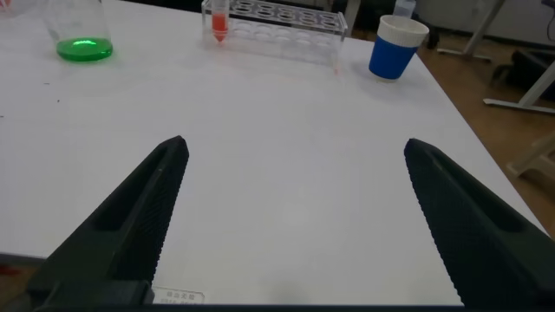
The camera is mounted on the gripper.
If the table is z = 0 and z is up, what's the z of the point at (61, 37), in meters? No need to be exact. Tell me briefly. Its height is 0.03 metres.
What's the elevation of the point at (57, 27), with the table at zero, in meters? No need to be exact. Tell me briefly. Its height is 0.05 metres.
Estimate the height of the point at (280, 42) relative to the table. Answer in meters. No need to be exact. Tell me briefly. Its height is 0.02 metres.
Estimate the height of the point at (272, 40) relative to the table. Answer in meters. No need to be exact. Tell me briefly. It's 0.02 metres up.
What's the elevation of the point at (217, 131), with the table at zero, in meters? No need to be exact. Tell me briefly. It's 0.00 metres up.
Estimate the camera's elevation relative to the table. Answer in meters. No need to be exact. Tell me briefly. It's 0.23 metres up.
